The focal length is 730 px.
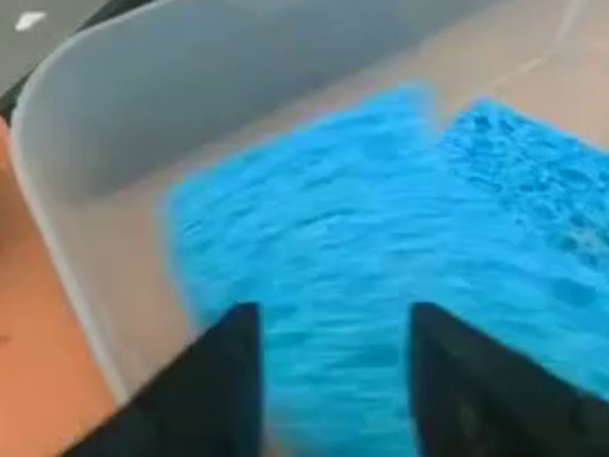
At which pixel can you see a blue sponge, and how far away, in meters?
[321,274], 0.139 meters

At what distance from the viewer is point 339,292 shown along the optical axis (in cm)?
13.7

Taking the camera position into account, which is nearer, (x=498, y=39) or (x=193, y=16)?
(x=193, y=16)

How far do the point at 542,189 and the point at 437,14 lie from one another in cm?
6.2

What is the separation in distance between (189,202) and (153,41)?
0.034 metres

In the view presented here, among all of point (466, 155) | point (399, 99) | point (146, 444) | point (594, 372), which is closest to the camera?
point (146, 444)

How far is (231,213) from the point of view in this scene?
0.145 meters

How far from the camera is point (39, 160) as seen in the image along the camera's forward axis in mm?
135

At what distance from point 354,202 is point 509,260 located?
0.031 m

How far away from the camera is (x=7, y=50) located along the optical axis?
129.5 cm

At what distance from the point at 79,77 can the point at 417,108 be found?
7.2cm

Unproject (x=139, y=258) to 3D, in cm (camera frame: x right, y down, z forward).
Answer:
(-4.4, 0.8, 19.3)

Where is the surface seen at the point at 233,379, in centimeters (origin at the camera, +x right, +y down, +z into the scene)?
(-0.8, 1.7, 8.0)

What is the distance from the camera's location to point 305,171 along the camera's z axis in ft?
0.492

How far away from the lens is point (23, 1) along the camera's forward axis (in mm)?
1352

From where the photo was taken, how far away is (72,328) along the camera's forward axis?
0.186 metres

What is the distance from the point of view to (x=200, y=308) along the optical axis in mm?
137

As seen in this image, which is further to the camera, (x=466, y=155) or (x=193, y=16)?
(x=466, y=155)
